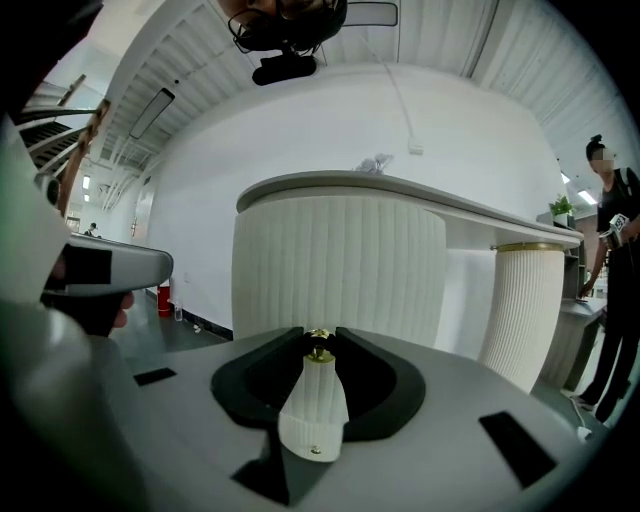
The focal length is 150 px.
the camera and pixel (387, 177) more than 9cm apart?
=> Yep.
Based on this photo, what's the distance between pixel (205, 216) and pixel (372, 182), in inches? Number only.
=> 53.5
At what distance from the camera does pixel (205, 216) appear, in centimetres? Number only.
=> 105.6
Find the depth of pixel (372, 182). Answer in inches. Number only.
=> 6.9
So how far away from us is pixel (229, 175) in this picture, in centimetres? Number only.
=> 102.5
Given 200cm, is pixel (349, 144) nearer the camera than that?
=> Yep.
